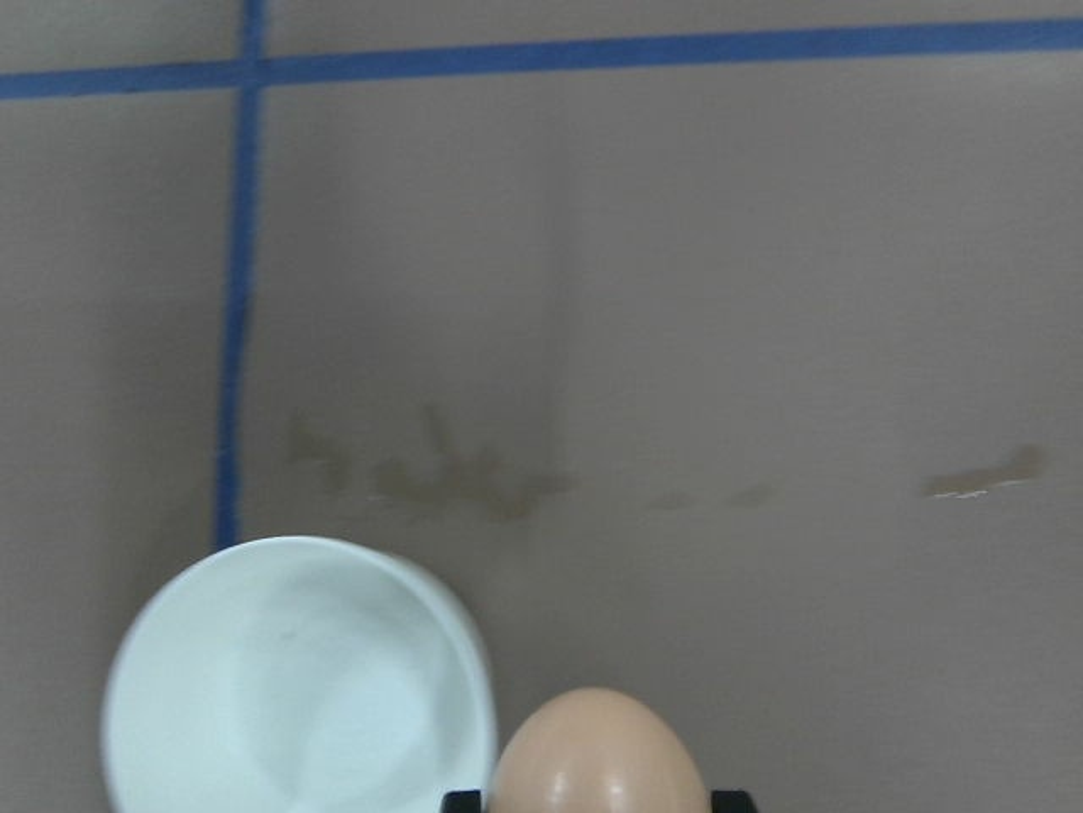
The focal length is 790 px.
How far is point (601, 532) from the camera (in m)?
0.270
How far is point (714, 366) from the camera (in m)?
0.266
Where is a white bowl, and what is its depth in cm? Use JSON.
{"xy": [302, 676], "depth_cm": 28.7}
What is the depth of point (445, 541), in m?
0.277
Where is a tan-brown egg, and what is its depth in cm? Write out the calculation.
Location: (593, 752)
Edge pixels: (505, 750), (686, 750)
Apparent size = 686 − 505 = 181 px
Real size ≈ 4.0 cm
Distance from the camera = focal length × real size / apparent size = 790 × 4.0 / 181 = 17.5 cm
